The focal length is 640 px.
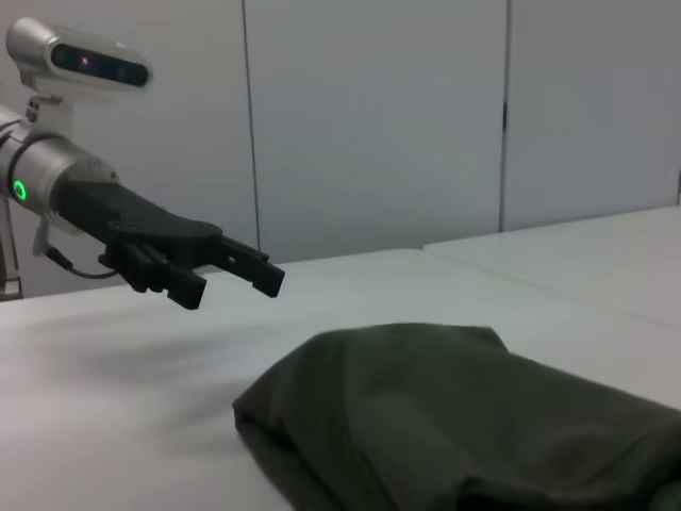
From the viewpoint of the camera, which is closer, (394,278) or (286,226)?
(394,278)

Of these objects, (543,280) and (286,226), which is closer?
(543,280)

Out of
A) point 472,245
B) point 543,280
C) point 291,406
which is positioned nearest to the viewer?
point 291,406

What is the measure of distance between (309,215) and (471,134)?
11.33 inches

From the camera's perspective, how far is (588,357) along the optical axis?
529 millimetres

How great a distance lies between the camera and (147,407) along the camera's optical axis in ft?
1.493

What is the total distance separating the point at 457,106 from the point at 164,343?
62.4cm

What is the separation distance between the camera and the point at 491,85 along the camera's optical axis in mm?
1003

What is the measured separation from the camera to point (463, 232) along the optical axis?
1.061 meters

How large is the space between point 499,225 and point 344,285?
0.404 metres

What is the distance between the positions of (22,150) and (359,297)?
36.2 cm

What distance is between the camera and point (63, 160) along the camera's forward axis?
48.7 centimetres

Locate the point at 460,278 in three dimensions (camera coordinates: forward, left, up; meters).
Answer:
(0.784, -0.138, -0.025)

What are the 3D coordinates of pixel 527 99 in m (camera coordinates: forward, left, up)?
(1.026, -0.286, 0.251)

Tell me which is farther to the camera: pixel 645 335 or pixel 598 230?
pixel 598 230

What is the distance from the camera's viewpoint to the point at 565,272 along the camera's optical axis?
798mm

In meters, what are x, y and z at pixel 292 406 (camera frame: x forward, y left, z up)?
(0.368, 0.031, -0.084)

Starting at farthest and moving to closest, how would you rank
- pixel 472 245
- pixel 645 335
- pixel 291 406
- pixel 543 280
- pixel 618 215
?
pixel 618 215, pixel 472 245, pixel 543 280, pixel 645 335, pixel 291 406

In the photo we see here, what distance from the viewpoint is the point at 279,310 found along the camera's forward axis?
2.216 ft

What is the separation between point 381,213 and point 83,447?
70.2 cm

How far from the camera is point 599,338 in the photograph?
57.1 cm

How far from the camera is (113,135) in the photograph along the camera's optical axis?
98.5 cm

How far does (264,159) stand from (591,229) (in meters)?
0.538
